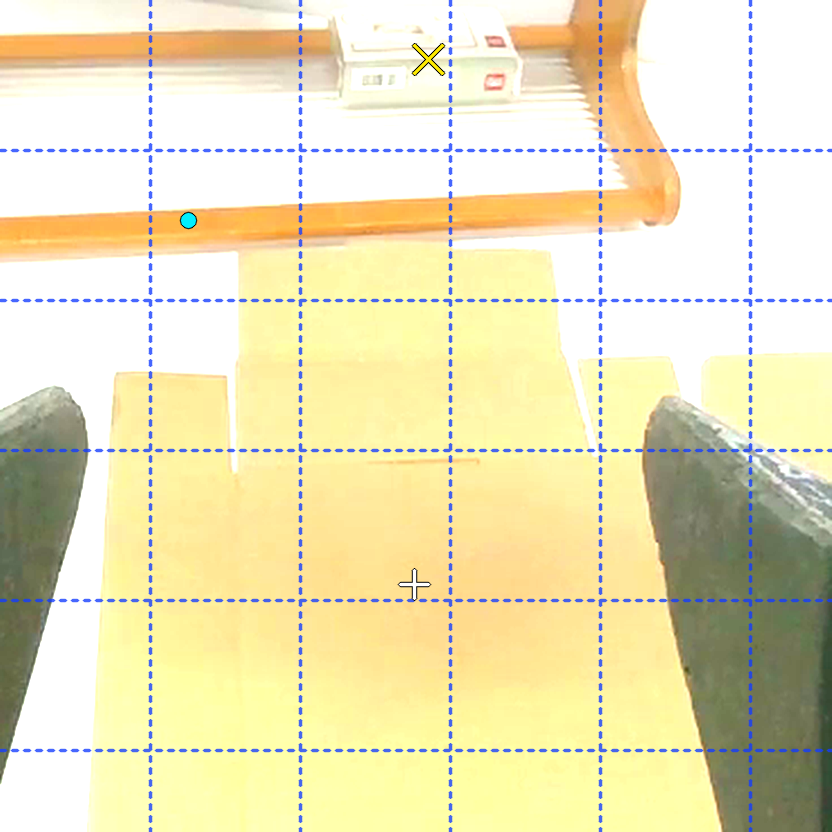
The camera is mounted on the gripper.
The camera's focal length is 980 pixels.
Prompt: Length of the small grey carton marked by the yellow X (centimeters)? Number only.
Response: 11.2

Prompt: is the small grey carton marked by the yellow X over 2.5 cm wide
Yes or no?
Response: Yes.

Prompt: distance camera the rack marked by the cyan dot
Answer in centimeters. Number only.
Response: 52.2

